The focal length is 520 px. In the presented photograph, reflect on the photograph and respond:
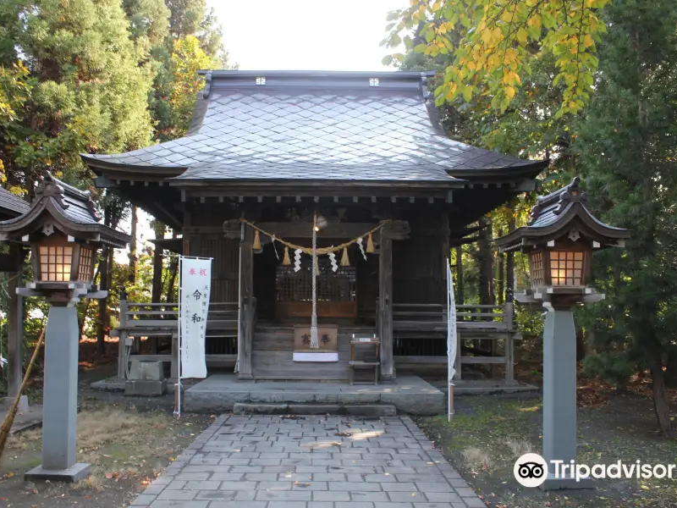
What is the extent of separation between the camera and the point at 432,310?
11.7 m

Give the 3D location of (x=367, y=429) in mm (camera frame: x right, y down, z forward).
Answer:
(421, 2555, 7621)

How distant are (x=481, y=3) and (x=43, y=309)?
15.4 metres

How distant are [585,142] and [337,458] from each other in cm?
594

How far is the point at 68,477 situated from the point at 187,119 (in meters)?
16.3

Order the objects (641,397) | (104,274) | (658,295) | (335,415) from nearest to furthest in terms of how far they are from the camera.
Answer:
(658,295) < (335,415) < (641,397) < (104,274)

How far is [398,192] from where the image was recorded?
9.50 metres

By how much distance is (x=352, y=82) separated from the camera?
49.9 ft

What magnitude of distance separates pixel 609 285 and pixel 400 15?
16.8ft

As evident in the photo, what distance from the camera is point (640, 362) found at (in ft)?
24.5

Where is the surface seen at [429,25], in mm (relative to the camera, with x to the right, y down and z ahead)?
(1067, -2684, 6187)

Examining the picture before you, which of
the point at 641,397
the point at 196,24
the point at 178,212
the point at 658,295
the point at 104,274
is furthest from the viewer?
the point at 196,24

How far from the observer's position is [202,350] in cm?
858

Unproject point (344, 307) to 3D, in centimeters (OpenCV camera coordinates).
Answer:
(14, 124, 1205)

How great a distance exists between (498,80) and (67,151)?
10463 millimetres

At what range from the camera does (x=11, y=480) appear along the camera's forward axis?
5228mm

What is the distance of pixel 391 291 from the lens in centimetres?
1013

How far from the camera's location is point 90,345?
1883 cm

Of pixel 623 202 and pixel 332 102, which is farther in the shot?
pixel 332 102

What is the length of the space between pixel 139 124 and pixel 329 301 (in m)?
7.72

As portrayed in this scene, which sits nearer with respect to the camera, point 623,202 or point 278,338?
point 623,202

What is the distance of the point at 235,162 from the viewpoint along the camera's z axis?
10762mm
